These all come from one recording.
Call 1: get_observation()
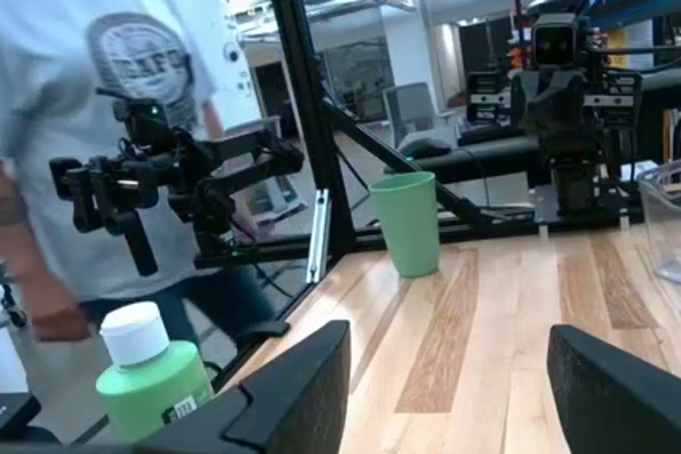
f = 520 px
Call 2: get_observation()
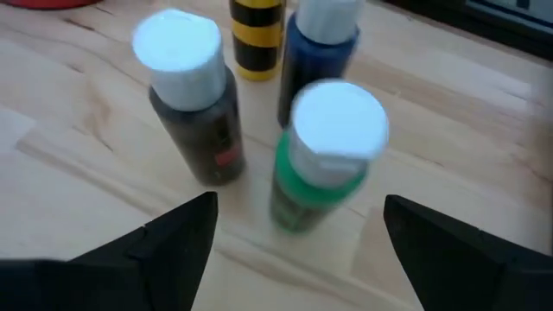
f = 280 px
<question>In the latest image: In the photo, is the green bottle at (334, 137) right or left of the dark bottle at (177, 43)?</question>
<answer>right</answer>
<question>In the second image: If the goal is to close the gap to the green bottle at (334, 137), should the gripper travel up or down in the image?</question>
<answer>up</answer>
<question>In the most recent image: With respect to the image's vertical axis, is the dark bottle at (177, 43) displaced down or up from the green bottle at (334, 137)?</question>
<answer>up</answer>
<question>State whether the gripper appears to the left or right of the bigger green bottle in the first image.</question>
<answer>right</answer>
